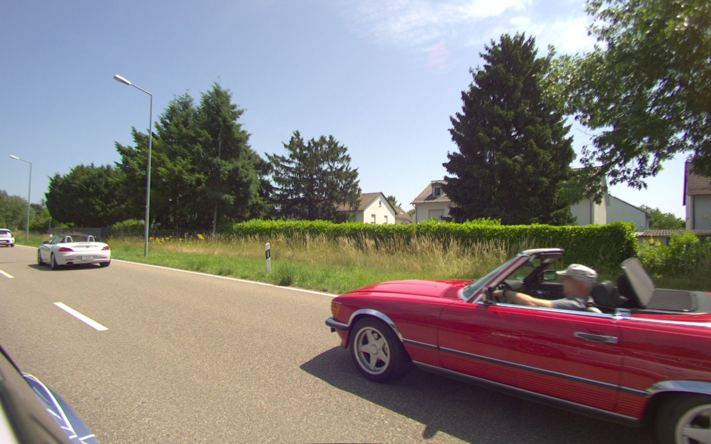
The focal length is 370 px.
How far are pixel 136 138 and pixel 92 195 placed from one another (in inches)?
685

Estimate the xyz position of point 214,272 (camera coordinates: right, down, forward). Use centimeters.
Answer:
(-454, 167, 1235)

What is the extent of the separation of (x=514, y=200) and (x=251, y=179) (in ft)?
68.2

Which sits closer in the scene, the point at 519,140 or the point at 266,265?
the point at 266,265

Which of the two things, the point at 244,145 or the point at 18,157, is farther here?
the point at 18,157

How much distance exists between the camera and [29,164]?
3839 cm

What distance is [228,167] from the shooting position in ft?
103

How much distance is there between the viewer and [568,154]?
23340 millimetres

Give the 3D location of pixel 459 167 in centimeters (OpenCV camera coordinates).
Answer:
(764, -359, 2577)

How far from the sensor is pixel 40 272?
12.3 metres

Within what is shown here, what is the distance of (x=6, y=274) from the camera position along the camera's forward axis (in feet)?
38.1

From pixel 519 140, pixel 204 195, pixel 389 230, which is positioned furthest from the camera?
pixel 204 195

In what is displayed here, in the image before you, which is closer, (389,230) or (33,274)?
(33,274)

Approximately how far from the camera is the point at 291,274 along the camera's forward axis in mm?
9705

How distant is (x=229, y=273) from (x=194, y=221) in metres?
26.4

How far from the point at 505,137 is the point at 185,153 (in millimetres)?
26196

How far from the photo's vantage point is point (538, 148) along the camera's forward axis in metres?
22.1

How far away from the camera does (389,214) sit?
64.9m

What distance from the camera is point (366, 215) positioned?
2351 inches

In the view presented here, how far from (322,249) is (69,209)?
175 feet

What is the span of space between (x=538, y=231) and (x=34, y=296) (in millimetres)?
16846

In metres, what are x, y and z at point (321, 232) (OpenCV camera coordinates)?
(-1.87, 0.78, 24.61)

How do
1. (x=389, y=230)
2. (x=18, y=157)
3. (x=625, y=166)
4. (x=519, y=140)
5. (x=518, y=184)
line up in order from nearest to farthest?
(x=625, y=166) → (x=389, y=230) → (x=518, y=184) → (x=519, y=140) → (x=18, y=157)
